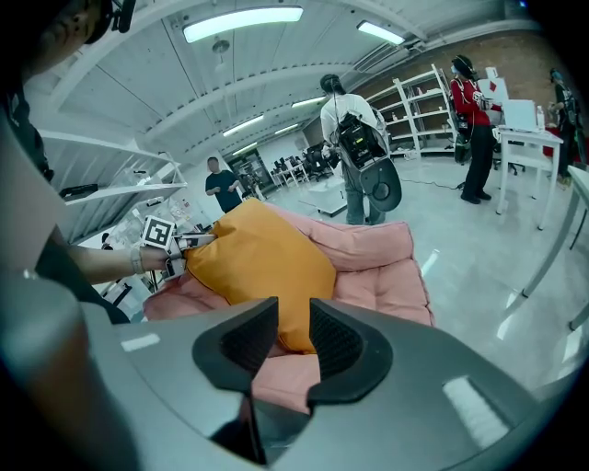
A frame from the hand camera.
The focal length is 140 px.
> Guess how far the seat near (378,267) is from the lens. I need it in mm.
approximately 521 mm
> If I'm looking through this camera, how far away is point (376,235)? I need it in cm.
approximately 50.1 cm
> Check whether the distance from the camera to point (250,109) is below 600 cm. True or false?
true
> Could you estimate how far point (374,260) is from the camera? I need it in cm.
approximately 50.9 cm
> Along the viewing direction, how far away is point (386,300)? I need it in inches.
approximately 16.3 in
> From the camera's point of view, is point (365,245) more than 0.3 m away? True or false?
true
